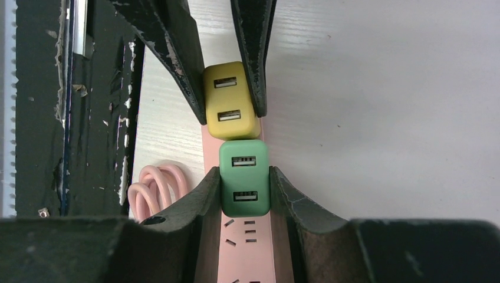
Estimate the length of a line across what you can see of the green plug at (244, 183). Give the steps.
True size: about 3.9 cm
Endpoints: (243, 139), (246, 216)
Apparent size = sqrt((246 - 243)^2 + (216 - 139)^2) = 77 px
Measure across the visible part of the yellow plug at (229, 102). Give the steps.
True size: about 2.5 cm
Endpoints: (205, 106), (251, 99)
Apparent size = sqrt((251 - 205)^2 + (106 - 99)^2) = 47 px
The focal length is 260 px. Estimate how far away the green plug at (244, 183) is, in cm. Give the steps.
Depth = focal length * true size / apparent size = 260 * 3.9 / 77 = 13.2 cm
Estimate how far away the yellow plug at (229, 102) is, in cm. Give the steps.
Depth = focal length * true size / apparent size = 260 * 2.5 / 47 = 13.8 cm
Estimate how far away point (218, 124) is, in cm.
13.6
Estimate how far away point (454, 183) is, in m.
0.198
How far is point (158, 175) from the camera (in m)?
0.205
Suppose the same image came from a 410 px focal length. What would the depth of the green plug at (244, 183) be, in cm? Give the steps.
Depth = focal length * true size / apparent size = 410 * 3.9 / 77 = 20.8 cm
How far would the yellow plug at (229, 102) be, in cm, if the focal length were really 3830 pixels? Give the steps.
Depth = focal length * true size / apparent size = 3830 * 2.5 / 47 = 203.7 cm
